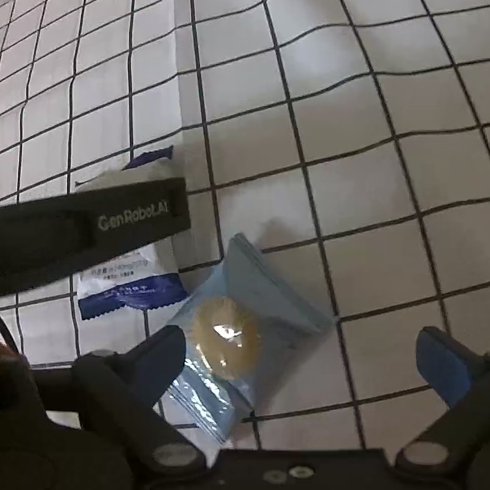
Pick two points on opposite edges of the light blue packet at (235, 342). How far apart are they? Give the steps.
Actual span ≈ 5.5 cm
Opposite edges: (187, 300), (278, 381)
Span in pixels = √((278 − 187)² + (381 − 300)²) = 122 px
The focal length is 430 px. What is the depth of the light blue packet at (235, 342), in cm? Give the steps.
Distance from the camera = focal length × actual span / span in pixels = 430 × 5.5 / 122 = 19.4 cm
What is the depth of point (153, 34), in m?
0.246
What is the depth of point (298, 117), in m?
0.213
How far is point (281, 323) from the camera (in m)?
0.184
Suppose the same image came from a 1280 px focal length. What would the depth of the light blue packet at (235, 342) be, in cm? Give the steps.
Distance from the camera = focal length × actual span / span in pixels = 1280 × 5.5 / 122 = 57.7 cm
